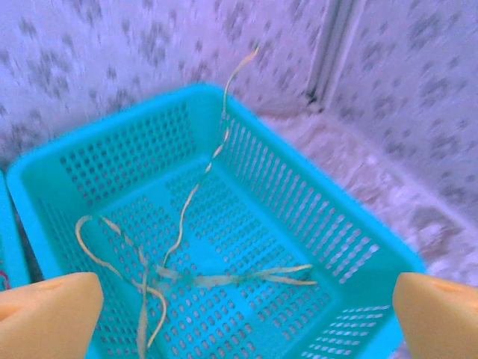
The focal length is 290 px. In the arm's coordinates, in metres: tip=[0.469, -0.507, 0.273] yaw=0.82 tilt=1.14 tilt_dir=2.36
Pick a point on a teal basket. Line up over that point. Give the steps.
Teal basket: pixel (264, 211)
Spot straight below the gripper: below the picture
Error right in the picture: about 0.040 m
Error up in the picture: about 0.188 m
Picture right, in the arm's axes = (cos(yaw), sin(yaw)) = (cos(0.82), sin(0.82)) = (0.682, 0.731)
Picture up, in the arm's axes = (-sin(yaw), cos(yaw)) = (-0.731, 0.682)
Move = error right * picture right + error up * picture up = 0.040 * (0.682, 0.731) + 0.188 * (-0.731, 0.682) = (-0.110, 0.157) m
Goal = tip + move = (0.469, -0.507) + (-0.110, 0.157) = (0.359, -0.350) m
Distance to move = sqrt((-0.110)^2 + 0.157^2) = 0.192 m
Lined up before moving (within 0.02 m)? 0.192 >= 0.02, so no
